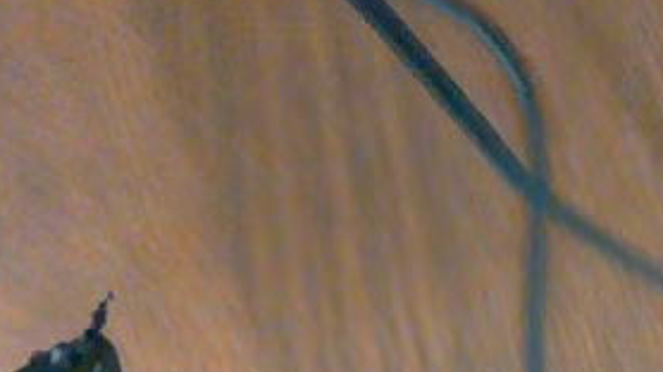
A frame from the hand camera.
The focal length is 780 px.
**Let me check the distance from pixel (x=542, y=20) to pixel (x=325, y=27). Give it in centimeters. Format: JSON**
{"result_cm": 5.8}

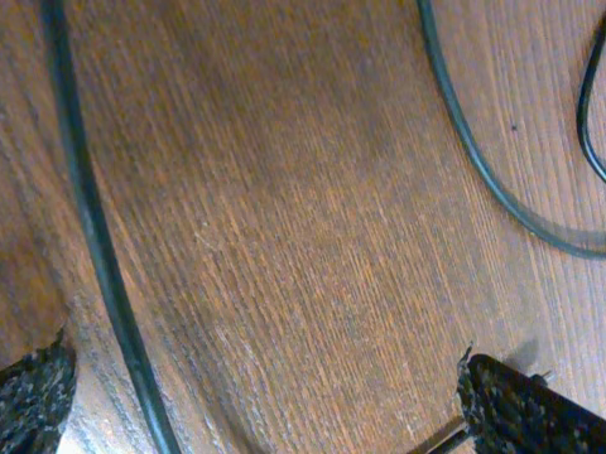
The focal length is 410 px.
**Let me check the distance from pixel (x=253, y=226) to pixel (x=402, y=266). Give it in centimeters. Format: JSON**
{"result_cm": 5.6}

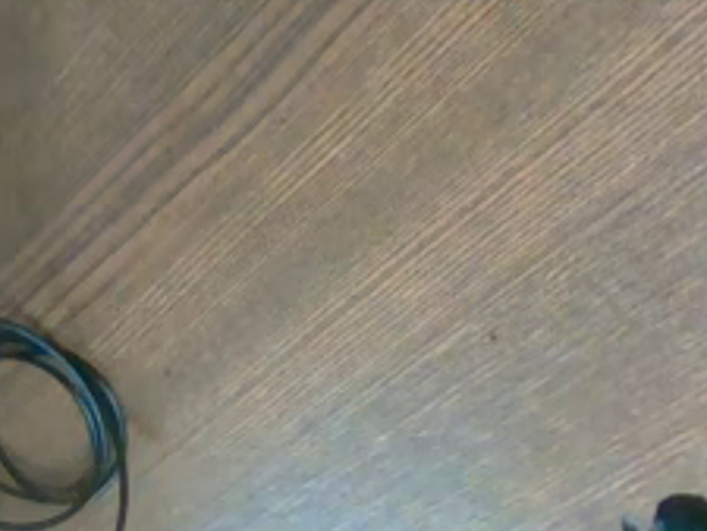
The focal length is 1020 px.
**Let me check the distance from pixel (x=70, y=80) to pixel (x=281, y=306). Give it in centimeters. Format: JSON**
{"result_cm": 12.0}

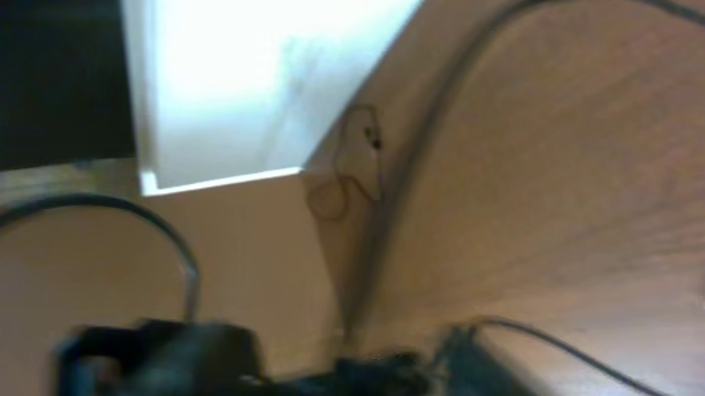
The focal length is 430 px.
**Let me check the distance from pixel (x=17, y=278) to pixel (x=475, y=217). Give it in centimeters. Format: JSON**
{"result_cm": 88.5}

